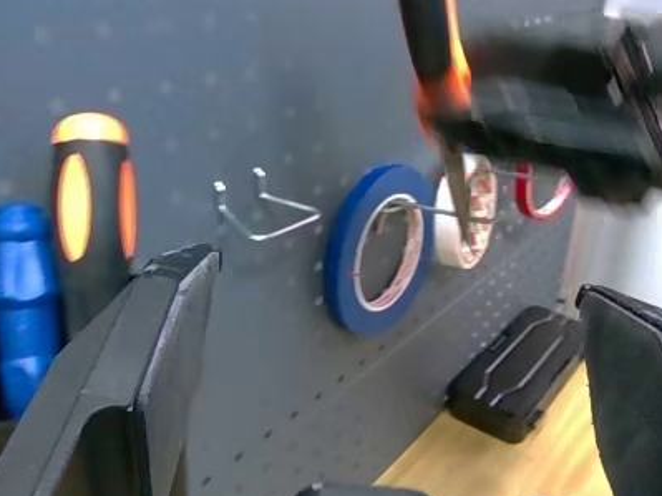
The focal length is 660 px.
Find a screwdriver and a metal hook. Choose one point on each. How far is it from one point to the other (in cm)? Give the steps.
Screwdriver: pixel (93, 181), depth ≈ 20.5 cm
Metal hook: pixel (259, 173), depth ≈ 32.3 cm
Gap in the image plane ≈ 3.8 cm
Depth gap = 32.3 − 20.5 = 11.8 cm
Straight-line distance = √(gap in the image plane² + depth gap²) = √(3.8² + 11.8²) = 12.4 cm
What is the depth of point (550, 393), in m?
0.600
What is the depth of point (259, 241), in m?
0.336
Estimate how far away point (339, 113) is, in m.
0.364
